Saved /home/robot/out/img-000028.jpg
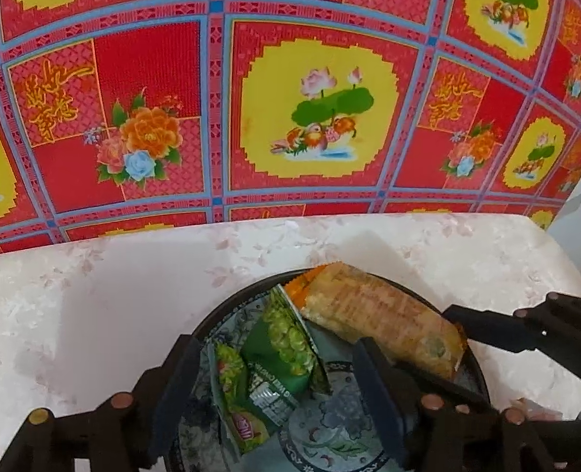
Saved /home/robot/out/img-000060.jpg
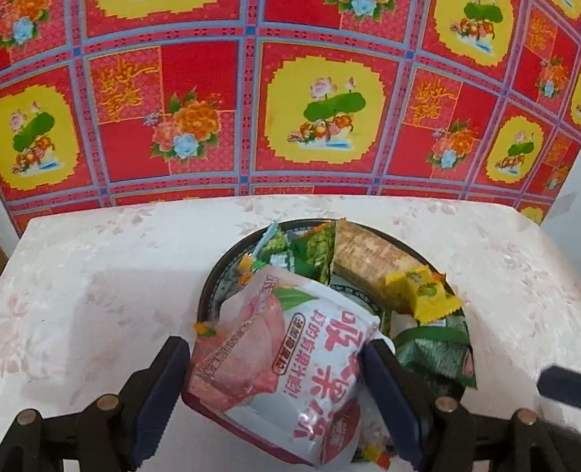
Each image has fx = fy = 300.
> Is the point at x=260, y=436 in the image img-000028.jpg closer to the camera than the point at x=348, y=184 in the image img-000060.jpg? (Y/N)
Y
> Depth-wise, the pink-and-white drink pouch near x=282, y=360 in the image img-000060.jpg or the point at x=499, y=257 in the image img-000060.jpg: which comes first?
The pink-and-white drink pouch near x=282, y=360 in the image img-000060.jpg
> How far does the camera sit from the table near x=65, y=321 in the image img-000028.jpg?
0.146 m
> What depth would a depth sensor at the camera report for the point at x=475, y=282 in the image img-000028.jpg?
0.215 m
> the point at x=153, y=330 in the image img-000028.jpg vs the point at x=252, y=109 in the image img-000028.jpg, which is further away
The point at x=252, y=109 in the image img-000028.jpg
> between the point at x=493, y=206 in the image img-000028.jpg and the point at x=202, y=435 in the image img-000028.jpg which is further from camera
The point at x=493, y=206 in the image img-000028.jpg
